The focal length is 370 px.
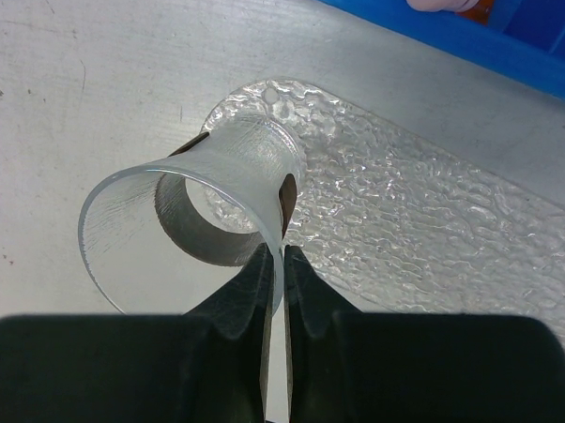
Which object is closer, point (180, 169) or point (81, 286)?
point (180, 169)

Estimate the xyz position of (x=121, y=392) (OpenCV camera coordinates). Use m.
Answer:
(-0.013, 0.014, 0.029)

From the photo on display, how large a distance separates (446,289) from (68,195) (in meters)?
0.284

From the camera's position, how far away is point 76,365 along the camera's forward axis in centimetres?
3.1

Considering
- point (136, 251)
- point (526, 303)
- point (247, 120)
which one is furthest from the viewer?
point (526, 303)

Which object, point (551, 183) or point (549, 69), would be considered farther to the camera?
point (551, 183)

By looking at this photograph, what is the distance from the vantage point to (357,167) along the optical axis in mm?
226

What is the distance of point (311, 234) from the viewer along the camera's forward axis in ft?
0.833

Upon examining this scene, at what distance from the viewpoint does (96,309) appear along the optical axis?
1.094 feet

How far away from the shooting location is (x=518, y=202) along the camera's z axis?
21.7 centimetres

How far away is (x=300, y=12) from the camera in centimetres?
19.4

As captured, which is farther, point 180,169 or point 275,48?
point 275,48

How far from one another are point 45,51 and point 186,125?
101 mm

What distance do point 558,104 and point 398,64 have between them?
8.6cm

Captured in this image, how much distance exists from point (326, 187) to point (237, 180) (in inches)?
4.31

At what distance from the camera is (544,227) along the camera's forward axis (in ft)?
0.723

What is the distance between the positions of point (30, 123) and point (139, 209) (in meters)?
0.162

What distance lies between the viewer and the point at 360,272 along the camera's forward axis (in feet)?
0.852

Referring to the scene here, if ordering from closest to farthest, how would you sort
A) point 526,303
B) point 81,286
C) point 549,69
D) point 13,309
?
point 549,69
point 526,303
point 81,286
point 13,309

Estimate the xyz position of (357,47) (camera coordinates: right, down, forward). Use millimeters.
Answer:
(40, -88, 196)

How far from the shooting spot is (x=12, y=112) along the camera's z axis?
25.6cm

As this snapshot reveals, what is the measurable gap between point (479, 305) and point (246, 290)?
220mm

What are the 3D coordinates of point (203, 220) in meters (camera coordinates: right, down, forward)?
(-0.043, 0.005, 0.201)
